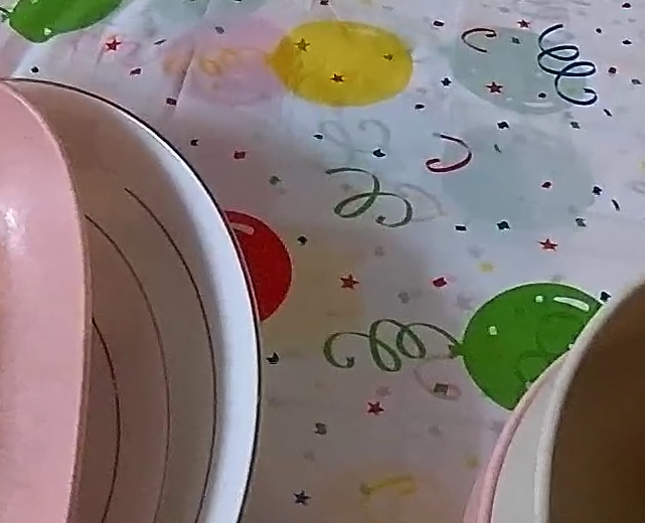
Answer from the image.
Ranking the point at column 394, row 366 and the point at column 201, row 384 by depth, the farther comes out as the point at column 394, row 366.
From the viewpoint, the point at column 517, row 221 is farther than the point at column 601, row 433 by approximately 0.095 m.
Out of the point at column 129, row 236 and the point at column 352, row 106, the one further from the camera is the point at column 352, row 106.
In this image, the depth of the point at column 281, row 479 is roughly 0.202 m.
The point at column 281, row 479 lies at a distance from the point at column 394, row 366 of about 0.047 m.
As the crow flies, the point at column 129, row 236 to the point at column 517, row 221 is 0.122 m.
